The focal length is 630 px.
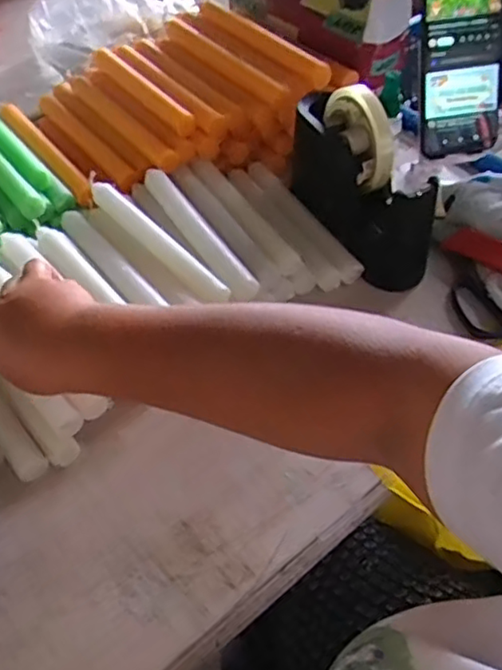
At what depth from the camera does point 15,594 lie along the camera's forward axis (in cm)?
40.7

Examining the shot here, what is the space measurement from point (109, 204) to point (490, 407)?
0.42 meters

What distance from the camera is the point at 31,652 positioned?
385 millimetres

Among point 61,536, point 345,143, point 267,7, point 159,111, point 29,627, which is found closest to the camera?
point 29,627

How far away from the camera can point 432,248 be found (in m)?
0.59

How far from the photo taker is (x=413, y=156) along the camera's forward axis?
67.0 cm

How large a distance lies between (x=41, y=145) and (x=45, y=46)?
0.24m

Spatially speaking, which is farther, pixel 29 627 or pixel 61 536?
pixel 61 536

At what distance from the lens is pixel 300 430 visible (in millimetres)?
355

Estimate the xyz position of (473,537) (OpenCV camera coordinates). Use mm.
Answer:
(104, 94, 290)

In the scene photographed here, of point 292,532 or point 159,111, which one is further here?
point 159,111

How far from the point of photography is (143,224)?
56.3 centimetres

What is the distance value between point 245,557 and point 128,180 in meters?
0.40

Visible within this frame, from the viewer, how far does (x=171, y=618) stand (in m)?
0.40

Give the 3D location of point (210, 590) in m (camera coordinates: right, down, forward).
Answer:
(-0.027, 0.169, 0.408)

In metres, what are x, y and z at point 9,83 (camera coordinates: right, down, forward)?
(-0.311, -0.324, 0.817)

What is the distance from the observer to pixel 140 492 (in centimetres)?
45.9

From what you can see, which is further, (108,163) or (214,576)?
(108,163)

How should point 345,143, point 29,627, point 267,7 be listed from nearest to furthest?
point 29,627 → point 345,143 → point 267,7

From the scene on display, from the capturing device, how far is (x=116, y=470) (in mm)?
472

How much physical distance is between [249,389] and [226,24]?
53.0 centimetres

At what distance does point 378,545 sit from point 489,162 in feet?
1.37

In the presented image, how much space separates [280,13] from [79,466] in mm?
573
